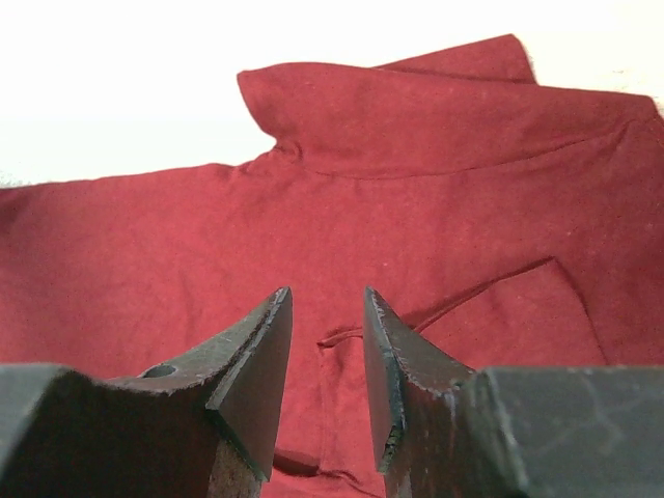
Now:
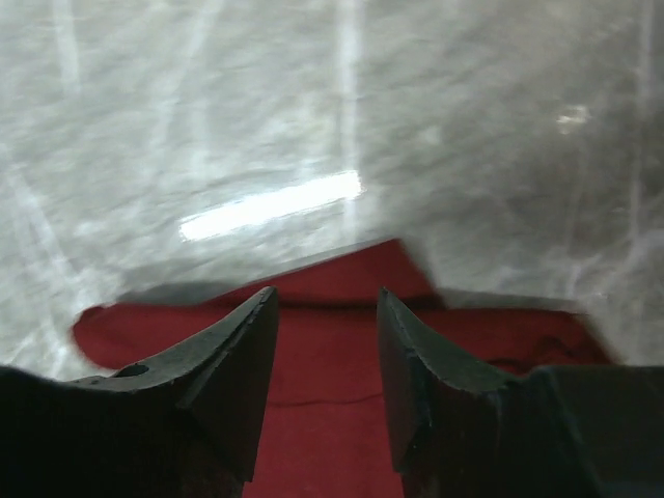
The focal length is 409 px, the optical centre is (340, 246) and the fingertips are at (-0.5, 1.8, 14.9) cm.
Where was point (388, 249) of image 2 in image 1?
[502, 40]
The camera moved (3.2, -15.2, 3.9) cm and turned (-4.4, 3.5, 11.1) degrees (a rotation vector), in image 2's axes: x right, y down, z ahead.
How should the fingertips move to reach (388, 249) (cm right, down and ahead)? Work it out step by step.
Match in image 1: (502, 40)
Lens distortion: small
Without the rotation = (502, 40) rotated by (4.4, -3.5, -11.1) degrees = (434, -23)
Shift in y = -23 - 249 = -272 px
Pixels from centre = -23 - 246 = -269 px
Depth = (focal length · move down - pixels from centre · move ahead) / shift = (409 · (-15.2) - (-269) · 3.9) / (-272) = (-6216.8 - (-1049.1)) / (-272) = -5167.7 / (-272) = 19.0 cm
Right of the camera = (x - centre x) · depth / focal length = (388 - 340) · 19.0 / 409 = 2.2 cm
Down from the camera = (y - centre y) · depth / focal length = (249 - 246) · 19.0 / 409 = 0.1 cm
Offset = (right, down, depth) - fingertips = (2.2, 0.1, 19.0) - (-0.5, 1.8, 14.9) = (2.7, -1.7, 4.1) cm
Between the fingers? no
